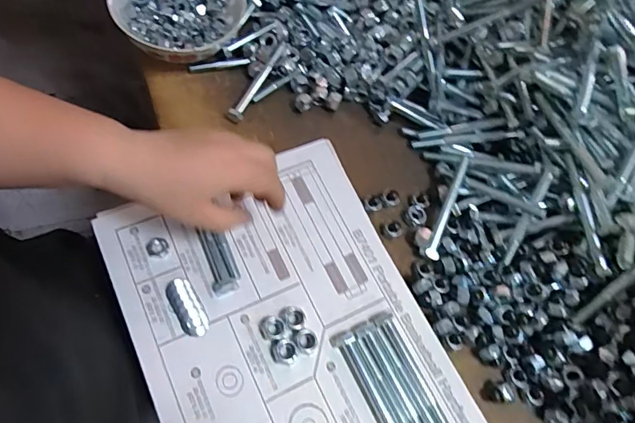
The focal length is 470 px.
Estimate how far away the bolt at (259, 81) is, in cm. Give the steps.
Endpoints: (283, 42), (232, 121)
Real span ~ 9.9 cm
Span in pixels = sqrt((283 - 232)**2 + (121 - 42)**2) = 94 px
Distance = focal length * real span / span in pixels = 470 * 9.9 / 94 = 49.5 cm
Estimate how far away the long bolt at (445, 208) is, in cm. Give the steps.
Endpoints: (465, 155), (429, 259)
Real span ~ 10.4 cm
Span in pixels = sqrt((465 - 429)**2 + (259 - 155)**2) = 110 px
Distance = focal length * real span / span in pixels = 470 * 10.4 / 110 = 44.4 cm
